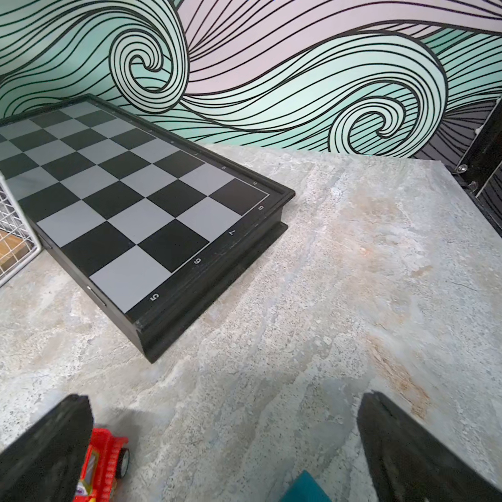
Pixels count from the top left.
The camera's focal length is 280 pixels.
How far is the toy car @ [106, 461] laterally from where the fingertips are?
(A) 6 centimetres to the left (B) 6 centimetres to the right
=> (A)
How far is the chessboard @ [123, 203] laterally from where the fingertips are?
(A) 9 centimetres to the right (B) 9 centimetres to the left
=> (B)
how much further forward from fingertips to the chessboard @ [123, 203]
(A) 19 centimetres (B) 27 centimetres
=> (A)
